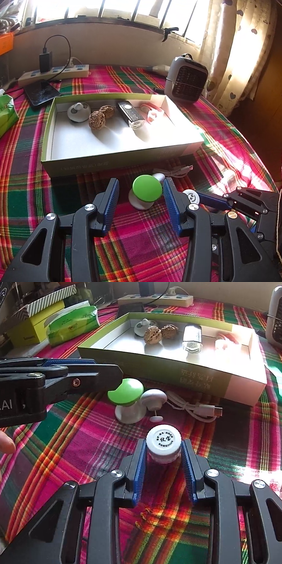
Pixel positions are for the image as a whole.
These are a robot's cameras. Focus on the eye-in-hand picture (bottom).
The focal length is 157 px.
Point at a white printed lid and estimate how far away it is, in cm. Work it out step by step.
Location: (163, 440)
Opposite edges: (163, 424), (163, 463)
Size in the image = 463 - 424 = 39 px
Physical size ~ 3.0 cm
Depth = focal length * physical size / size in the image = 157 * 3.0 / 39 = 12.1 cm
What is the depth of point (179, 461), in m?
0.123
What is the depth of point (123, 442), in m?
0.136
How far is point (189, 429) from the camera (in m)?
0.142
